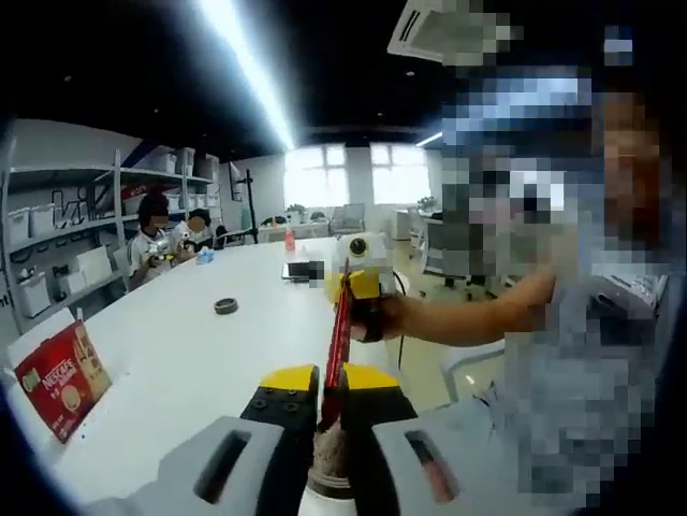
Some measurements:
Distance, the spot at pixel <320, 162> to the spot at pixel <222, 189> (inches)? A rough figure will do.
Around 89 in.
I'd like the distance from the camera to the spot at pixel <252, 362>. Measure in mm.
Around 412 mm.
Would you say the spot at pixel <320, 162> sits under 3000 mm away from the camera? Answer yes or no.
No.
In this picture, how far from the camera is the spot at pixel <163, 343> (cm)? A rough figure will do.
Around 45 cm.
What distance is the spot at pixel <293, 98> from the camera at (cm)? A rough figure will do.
Around 256 cm.
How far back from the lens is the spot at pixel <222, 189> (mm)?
Around 4423 mm.
